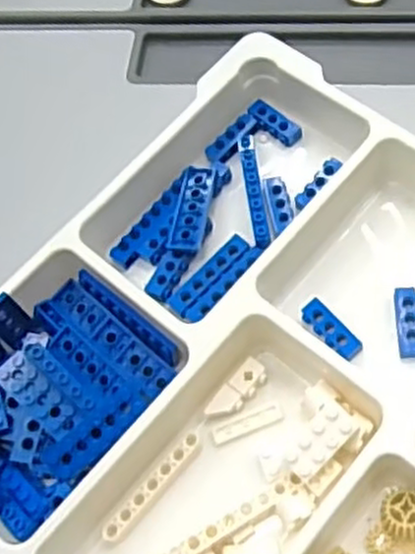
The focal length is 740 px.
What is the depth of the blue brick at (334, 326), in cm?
34.3
